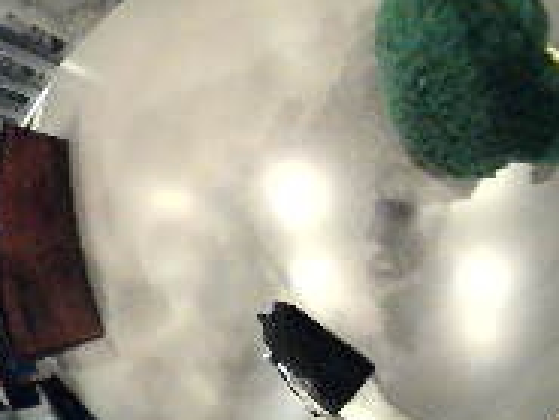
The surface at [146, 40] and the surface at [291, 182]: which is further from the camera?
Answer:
the surface at [146, 40]
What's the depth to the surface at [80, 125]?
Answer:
approximately 30.6 centimeters
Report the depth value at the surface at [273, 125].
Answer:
approximately 16.6 centimeters
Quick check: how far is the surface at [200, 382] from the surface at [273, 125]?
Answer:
approximately 24.1 centimeters
